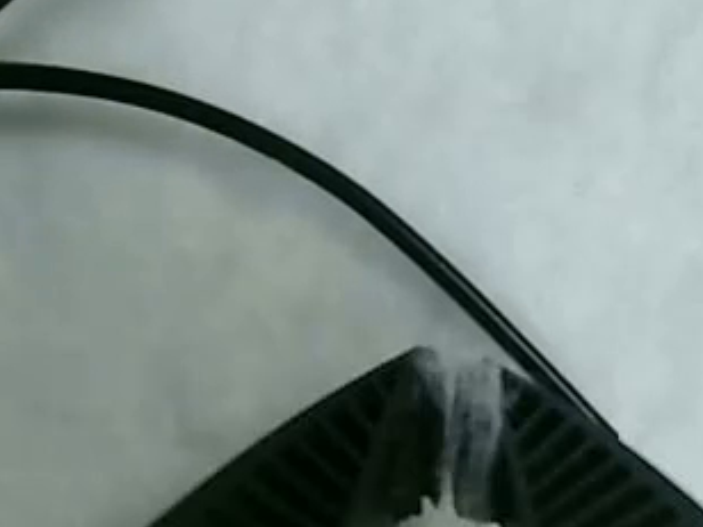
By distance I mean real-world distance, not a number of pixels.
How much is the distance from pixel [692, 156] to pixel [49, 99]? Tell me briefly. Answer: Around 0.086 meters.
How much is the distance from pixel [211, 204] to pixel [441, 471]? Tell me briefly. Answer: Around 0.046 meters.
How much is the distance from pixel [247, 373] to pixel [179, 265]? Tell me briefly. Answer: Around 0.017 meters.
